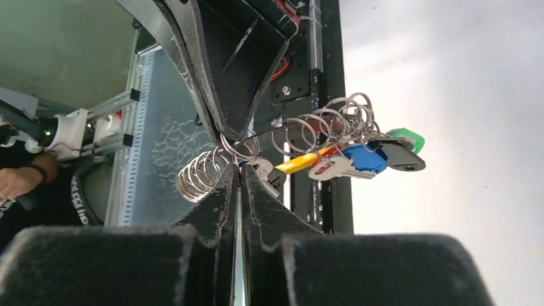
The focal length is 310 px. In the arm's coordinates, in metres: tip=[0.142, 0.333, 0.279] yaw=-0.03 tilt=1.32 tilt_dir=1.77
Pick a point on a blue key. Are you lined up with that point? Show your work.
Blue key: at (368, 162)
Where the gripper would land if lowered vertically: (403, 210)
Offset right in the picture ≈ 0.033 m, after correcting for the viewing angle (in raw pixels, the point is left of the landing spot)
Offset up in the picture ≈ 0.014 m
Picture right, in the arm's axes = (cos(yaw), sin(yaw)) = (cos(-0.03), sin(-0.03)) = (1.000, -0.030)
Picture up, in the arm's axes = (-sin(yaw), cos(yaw)) = (0.030, 1.000)
Move = offset right × picture right + offset up × picture up = 0.033 × (1.000, -0.030) + 0.014 × (0.030, 1.000) = (0.033, 0.013) m
Goal = tip + move = (0.142, 0.333) + (0.033, 0.013) = (0.175, 0.346) m
Distance to move = √(0.033² + 0.013²) = 0.035 m
Lined up (within 0.02 m)? 0.035 ≥ 0.02, so no
